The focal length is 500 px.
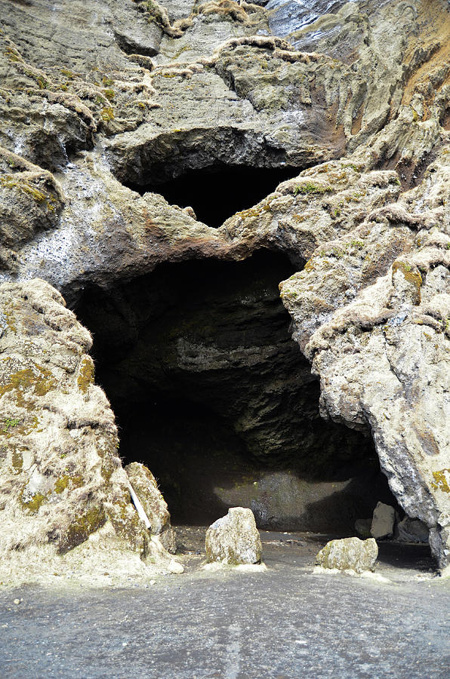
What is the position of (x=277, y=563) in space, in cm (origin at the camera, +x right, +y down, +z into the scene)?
(83, 354, 786)

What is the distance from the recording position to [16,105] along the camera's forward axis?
1177 centimetres

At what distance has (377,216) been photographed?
10195 millimetres

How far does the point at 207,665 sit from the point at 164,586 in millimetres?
2433

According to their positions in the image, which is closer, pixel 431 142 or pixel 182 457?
pixel 431 142

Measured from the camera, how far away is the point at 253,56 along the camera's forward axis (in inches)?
629

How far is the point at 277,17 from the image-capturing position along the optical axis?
19578 millimetres

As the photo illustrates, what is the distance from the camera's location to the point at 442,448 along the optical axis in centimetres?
730

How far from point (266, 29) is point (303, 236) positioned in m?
12.2

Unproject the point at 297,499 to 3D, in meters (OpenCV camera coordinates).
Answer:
(2.10, 4.62, 14.34)

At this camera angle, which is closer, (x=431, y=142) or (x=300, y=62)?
(x=431, y=142)

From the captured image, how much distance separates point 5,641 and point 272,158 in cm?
1286

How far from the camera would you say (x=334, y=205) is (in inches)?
427

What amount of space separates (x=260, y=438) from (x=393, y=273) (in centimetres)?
719

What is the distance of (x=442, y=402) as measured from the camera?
7641mm

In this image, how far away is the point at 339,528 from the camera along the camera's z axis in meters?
13.4

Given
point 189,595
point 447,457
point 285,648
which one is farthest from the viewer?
point 447,457

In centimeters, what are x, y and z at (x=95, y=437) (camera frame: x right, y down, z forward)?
(-204, 154, 786)

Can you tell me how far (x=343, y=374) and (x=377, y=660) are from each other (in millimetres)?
5460

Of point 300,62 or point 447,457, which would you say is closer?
point 447,457

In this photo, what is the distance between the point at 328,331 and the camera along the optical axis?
9.18m

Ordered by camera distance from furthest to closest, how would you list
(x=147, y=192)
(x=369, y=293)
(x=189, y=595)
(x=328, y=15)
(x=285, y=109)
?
(x=328, y=15)
(x=285, y=109)
(x=147, y=192)
(x=369, y=293)
(x=189, y=595)

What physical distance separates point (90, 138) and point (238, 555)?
1058 cm
